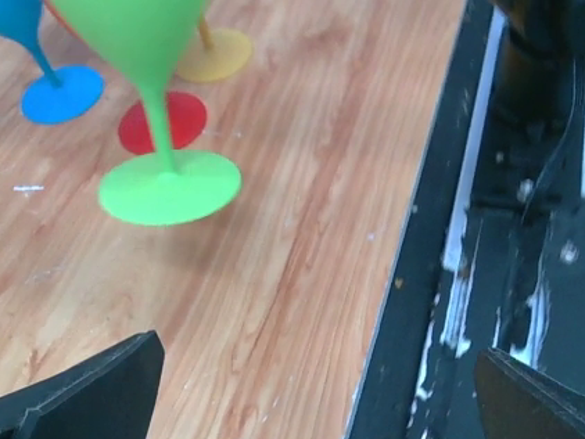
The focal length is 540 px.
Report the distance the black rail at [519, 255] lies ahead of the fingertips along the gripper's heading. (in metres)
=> around 0.159m
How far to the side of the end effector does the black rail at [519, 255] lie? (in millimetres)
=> right: 125mm
